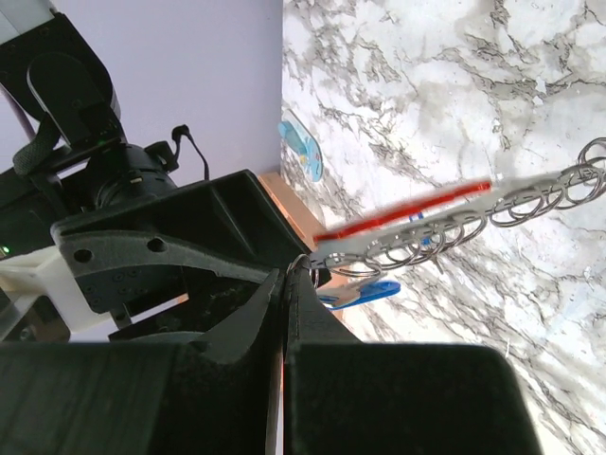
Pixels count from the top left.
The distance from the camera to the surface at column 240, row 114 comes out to 741 mm.
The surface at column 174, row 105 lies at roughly 678 mm from the camera.
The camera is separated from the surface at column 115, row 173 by 241 mm.
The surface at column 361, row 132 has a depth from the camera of 498 mm.
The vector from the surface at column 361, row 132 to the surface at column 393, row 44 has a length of 119 mm.
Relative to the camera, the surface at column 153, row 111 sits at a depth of 670 mm.
